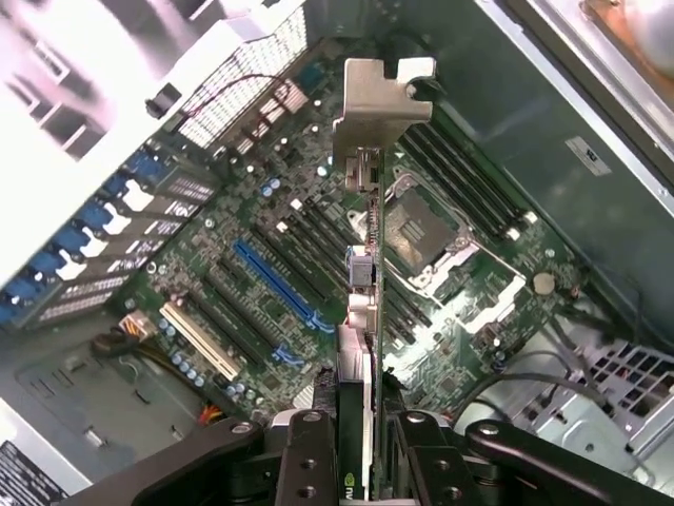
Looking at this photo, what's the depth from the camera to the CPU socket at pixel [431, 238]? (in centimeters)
36.0 centimeters
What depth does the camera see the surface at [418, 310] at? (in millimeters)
361 millimeters
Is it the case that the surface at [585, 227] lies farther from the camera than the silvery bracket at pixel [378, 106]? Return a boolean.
True
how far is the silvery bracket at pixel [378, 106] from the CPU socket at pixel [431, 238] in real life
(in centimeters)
26.0 centimeters
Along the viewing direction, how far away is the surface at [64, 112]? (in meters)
0.336 meters
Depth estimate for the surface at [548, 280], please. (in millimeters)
360 millimeters
